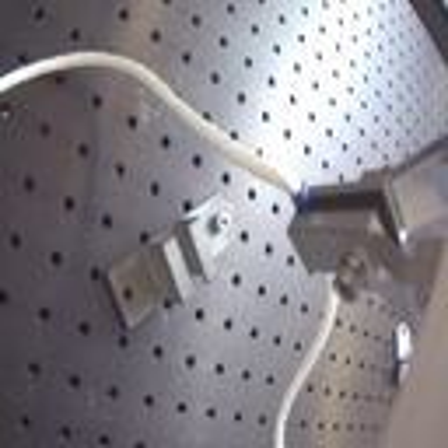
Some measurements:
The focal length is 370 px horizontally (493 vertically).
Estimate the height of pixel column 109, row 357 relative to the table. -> Its height is 0.00m.
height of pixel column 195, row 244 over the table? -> It's 0.03m up.
